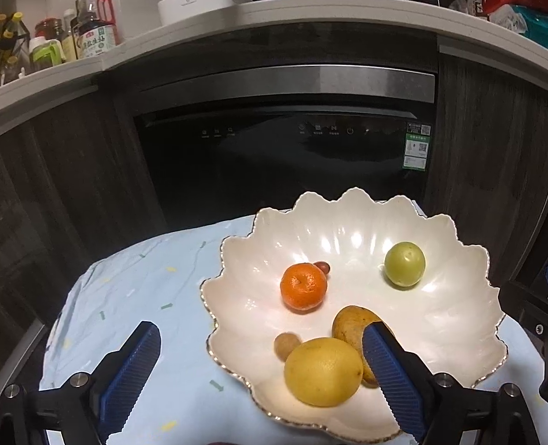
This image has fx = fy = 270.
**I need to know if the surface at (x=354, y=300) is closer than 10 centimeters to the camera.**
No.

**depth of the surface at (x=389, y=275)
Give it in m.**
0.272 meters.

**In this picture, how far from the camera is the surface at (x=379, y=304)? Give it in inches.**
10.3 inches.

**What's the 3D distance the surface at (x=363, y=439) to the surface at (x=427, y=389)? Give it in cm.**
8.5 centimeters.

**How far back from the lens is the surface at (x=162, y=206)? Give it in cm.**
64.2 centimeters.

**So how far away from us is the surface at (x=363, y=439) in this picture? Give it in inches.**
4.3 inches.

